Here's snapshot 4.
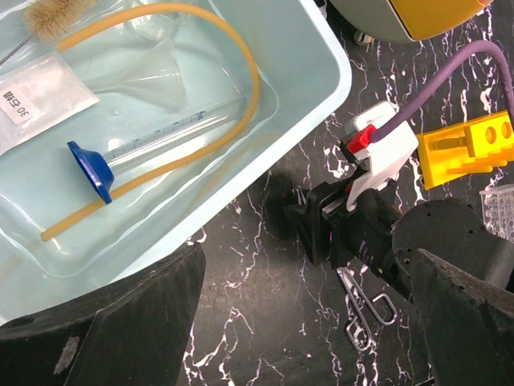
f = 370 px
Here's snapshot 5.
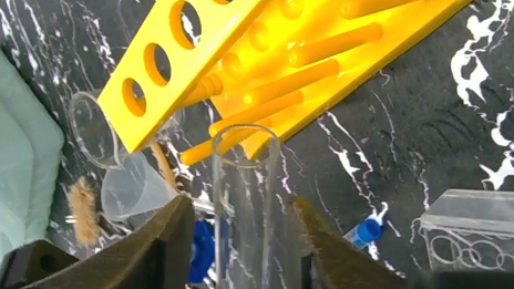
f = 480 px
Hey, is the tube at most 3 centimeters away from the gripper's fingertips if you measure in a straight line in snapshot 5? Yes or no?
yes
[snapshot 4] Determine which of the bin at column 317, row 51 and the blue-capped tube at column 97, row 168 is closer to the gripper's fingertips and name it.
bin
